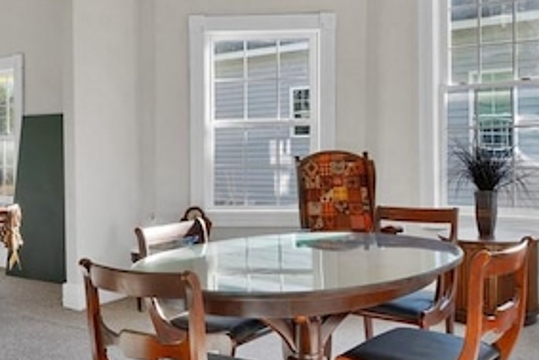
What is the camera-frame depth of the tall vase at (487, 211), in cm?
457.8
